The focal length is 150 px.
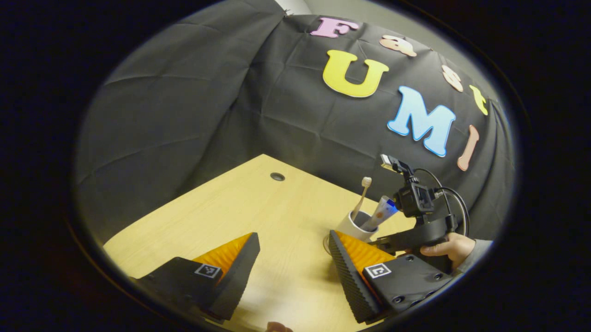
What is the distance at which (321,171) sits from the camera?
2.848 ft

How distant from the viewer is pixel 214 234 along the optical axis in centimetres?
24.8

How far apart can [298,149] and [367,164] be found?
0.419m

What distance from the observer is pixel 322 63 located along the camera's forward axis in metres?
0.696

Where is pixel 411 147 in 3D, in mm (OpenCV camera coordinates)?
(683, -144, 660)

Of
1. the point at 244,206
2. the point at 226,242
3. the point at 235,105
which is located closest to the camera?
the point at 226,242

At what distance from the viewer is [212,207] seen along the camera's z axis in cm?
31.5

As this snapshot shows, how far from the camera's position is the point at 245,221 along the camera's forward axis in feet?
1.061

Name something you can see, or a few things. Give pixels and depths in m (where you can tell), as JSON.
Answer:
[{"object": "wooden desk", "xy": [258, 216], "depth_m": 0.356}, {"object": "toothpaste tube", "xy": [381, 211]}, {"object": "white cup", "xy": [349, 225], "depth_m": 0.293}, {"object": "toothbrush", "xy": [362, 192]}]

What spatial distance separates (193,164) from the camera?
29.76 inches

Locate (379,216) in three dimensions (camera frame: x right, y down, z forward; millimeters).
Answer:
(186, 120, 274)

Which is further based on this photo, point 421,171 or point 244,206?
point 421,171

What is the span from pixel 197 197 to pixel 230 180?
0.143m

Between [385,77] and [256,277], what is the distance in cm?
113.4

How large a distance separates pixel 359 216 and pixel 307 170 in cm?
57.0

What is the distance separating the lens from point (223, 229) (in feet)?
0.890

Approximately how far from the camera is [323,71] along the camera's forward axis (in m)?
0.714

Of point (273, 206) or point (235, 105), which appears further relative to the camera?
point (235, 105)
